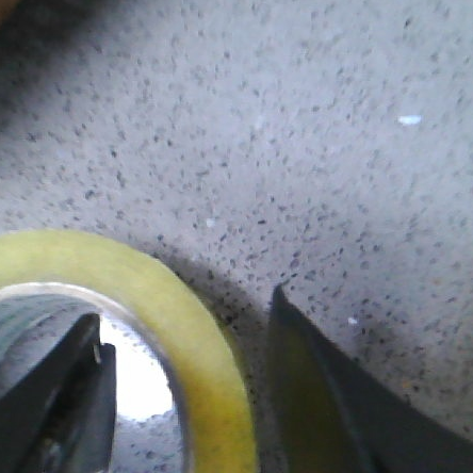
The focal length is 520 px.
Query: Please say whether the yellow tape roll near (94, 262) lies to the right of the robot's hand. Format: JSON
Result: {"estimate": false}
Query: I'd like to know the vertical offset, gripper frame, from my fingers' line to the yellow tape roll near (94, 262). In millimeters, please. Format: JSON Use signs: + is down.
Result: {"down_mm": -8}
Query: Tool tip moves 16mm along its heading. Still short of the yellow tape roll near (94, 262) afterwards? Format: JSON
Result: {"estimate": true}
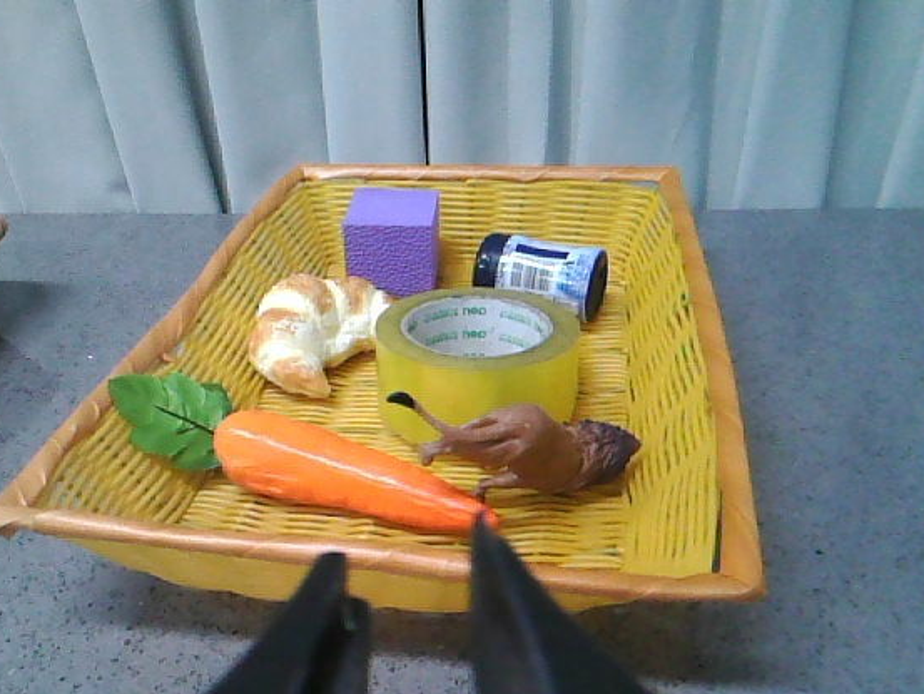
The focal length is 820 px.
Query: Please say whether the yellow basket near (669, 530) lies to the right of the robot's hand. Format: JSON
Result: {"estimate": true}
Query: Tool tip moves 200mm along its heading. Still short of the green leaf near (176, 410) afterwards? Format: JSON
Result: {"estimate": true}
